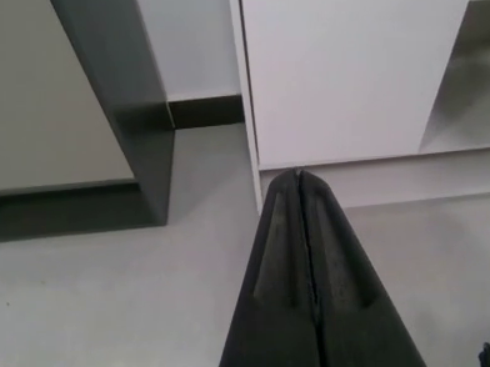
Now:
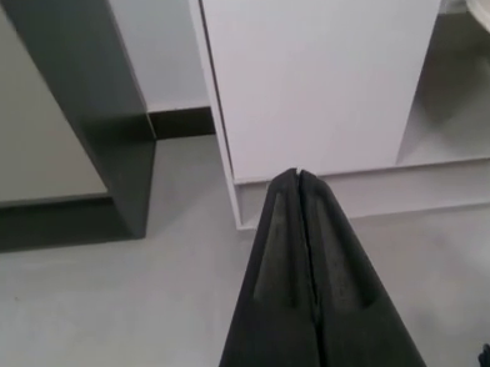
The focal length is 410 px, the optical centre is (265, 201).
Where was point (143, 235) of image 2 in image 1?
[164, 222]
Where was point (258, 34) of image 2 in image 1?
[290, 20]
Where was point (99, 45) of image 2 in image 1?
[125, 33]
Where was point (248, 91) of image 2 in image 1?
[277, 77]
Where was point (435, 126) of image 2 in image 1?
[456, 114]
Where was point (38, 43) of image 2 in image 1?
[74, 28]
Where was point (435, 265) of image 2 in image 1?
[455, 252]
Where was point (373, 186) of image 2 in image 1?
[392, 175]
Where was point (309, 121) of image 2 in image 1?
[335, 108]
